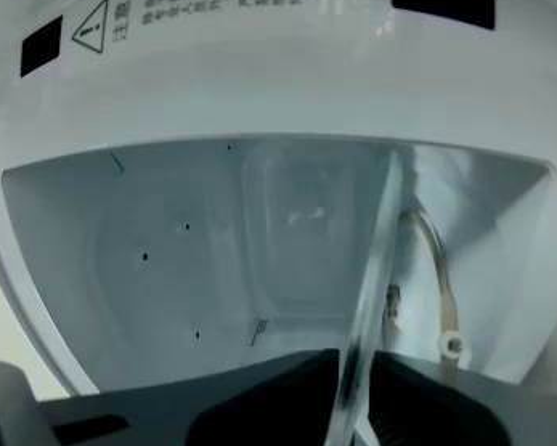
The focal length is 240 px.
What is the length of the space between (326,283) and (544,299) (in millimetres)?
296

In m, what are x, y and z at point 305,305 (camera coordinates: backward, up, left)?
(-0.361, -0.127, -0.038)

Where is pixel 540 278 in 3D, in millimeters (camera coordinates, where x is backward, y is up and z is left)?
(-51, -20, -88)

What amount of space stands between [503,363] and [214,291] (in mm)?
281

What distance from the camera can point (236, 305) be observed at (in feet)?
1.09

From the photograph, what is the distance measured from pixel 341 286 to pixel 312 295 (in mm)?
47

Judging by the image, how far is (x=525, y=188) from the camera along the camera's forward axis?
53 millimetres

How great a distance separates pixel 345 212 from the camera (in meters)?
0.30

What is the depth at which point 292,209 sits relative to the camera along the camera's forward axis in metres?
0.32

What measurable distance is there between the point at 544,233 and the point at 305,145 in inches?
10.07

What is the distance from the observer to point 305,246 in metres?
0.33

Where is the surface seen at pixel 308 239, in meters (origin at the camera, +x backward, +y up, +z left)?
(-0.325, -0.023, -0.040)

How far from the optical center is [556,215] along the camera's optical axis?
0.143 ft

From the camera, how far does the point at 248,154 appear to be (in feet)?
0.98

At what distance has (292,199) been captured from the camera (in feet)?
1.02

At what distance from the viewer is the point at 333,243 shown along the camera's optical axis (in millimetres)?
317
